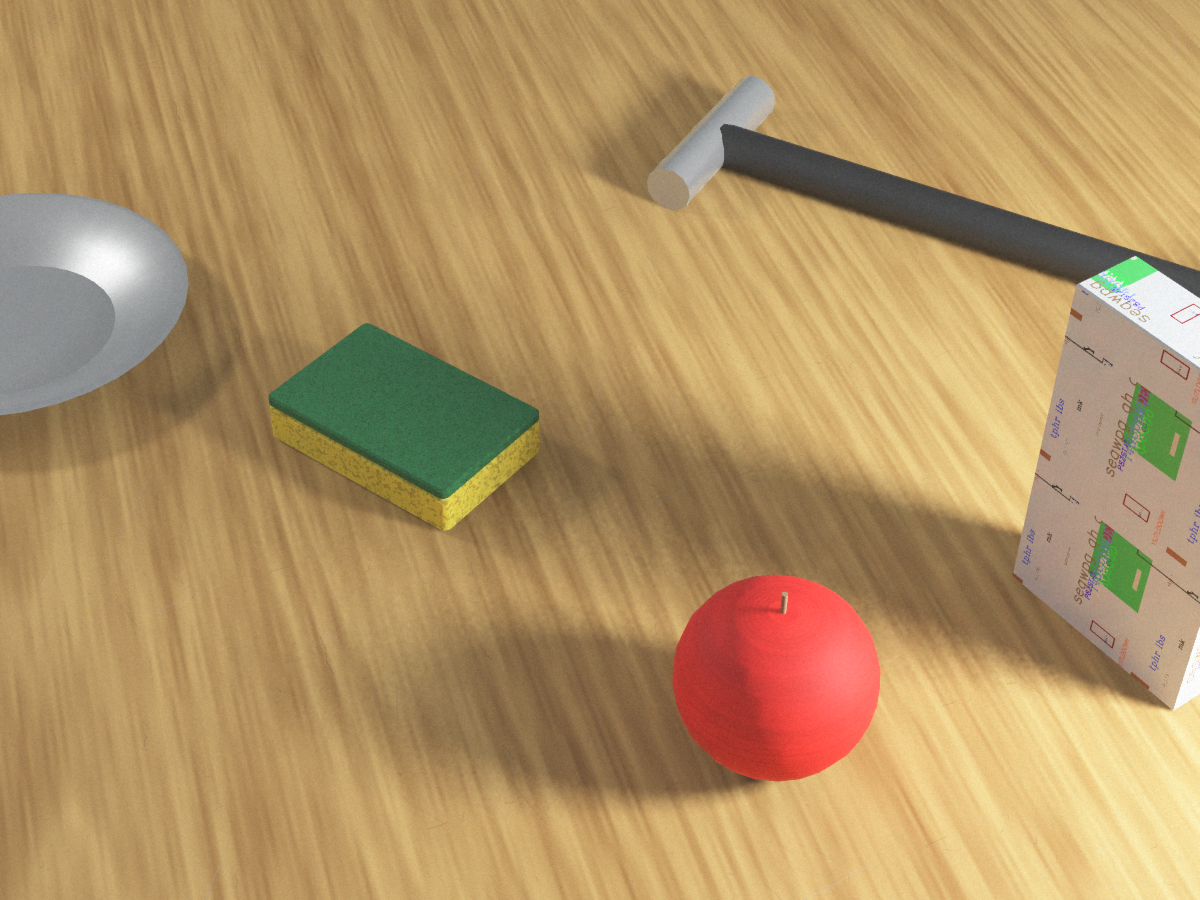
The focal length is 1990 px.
Question: real length of the sponge at column 405, row 425?
Answer: about 11.5 centimetres

Question: Where along the depth axis is the sponge at column 405, row 425, counting from the camera?
Answer: about 94.0 centimetres

Question: I'd like to know the distance between the hammer at column 877, row 193 and the sponge at column 405, row 425.
Answer: about 31.7 centimetres

Question: Estimate depth: the hammer at column 877, row 193.
Answer: about 109.6 centimetres

